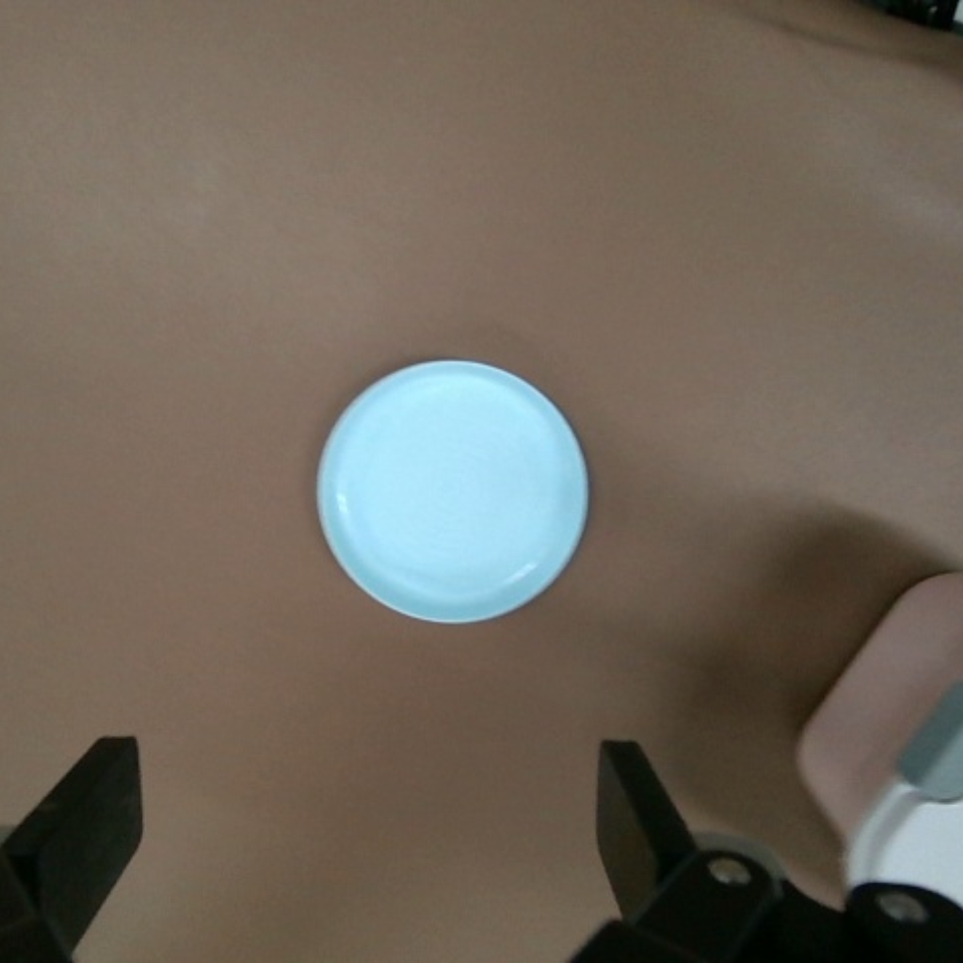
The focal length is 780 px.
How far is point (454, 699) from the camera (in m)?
0.588
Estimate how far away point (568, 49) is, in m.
0.510
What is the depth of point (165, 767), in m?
0.608
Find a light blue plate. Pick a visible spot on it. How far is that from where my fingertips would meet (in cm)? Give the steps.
Where the fingertips would meet: at (368, 784), depth ~ 16.4 cm
Light blue plate: at (454, 482), depth ~ 55.6 cm
Forward = object depth - fingertip depth = 55.6 - 16.4 = 39.2 cm
Right of the fingertips ~ 3.6 cm
Down from the fingertips ~ -6.8 cm
Distance = sqrt(forward**2 + right**2 + down**2) = sqrt(39.2**2 + 3.6**2 + (-6.8)**2) = 39.9 cm
